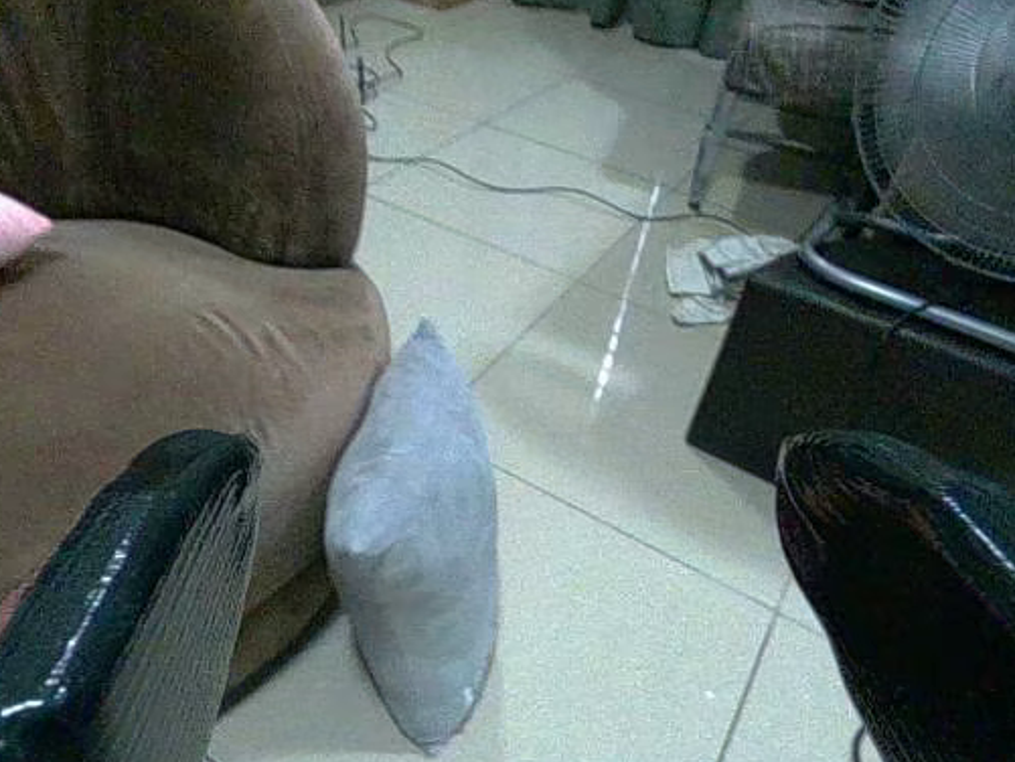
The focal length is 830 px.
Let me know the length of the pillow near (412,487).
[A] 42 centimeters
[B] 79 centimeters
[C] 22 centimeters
A
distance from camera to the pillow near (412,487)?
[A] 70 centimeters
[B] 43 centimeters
A
